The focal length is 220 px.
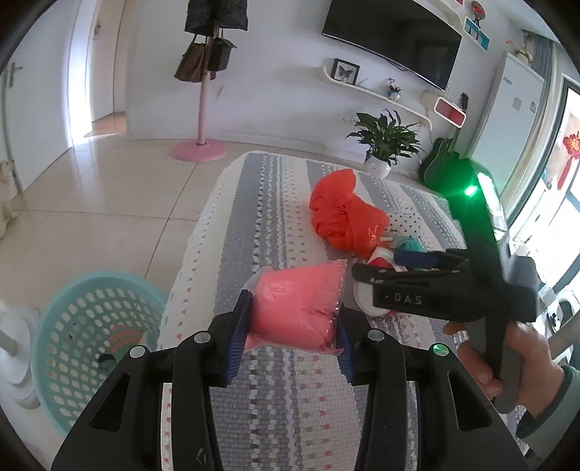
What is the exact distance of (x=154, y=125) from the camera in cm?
125.1

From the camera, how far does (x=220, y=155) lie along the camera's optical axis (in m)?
1.221

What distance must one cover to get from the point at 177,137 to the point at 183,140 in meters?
0.073

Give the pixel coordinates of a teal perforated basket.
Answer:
(90, 337)

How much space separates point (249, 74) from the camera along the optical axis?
3.736 feet

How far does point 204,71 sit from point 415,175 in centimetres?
185.8

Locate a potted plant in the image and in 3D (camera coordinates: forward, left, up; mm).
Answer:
(384,144), at (1212, -588, 592)

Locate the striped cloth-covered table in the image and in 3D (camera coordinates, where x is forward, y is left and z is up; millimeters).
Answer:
(261, 217), at (281, 36, 29)

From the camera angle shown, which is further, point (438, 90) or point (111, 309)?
point (438, 90)

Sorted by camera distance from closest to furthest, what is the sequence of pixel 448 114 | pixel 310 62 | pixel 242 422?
pixel 242 422 < pixel 310 62 < pixel 448 114

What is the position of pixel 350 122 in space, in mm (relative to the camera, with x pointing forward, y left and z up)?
(1417, -440, 852)

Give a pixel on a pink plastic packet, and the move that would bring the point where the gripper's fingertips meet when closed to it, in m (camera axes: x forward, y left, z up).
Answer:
[295, 308], offset (-0.033, -0.003, 0.004)

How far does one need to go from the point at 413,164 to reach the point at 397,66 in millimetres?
884

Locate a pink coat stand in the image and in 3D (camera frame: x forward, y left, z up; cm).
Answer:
[201, 144], at (126.4, 56.5, 61.1)

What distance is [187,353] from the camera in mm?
65

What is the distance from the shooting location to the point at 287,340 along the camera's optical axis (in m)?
0.092

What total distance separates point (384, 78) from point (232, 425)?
5.953 feet

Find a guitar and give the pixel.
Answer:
(440, 163)

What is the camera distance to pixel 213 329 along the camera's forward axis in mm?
82

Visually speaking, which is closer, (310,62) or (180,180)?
(180,180)

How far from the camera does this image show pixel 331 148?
155.8 centimetres

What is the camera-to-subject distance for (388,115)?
1.339m

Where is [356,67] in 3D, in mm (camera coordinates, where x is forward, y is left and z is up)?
(1123, -453, 1159)
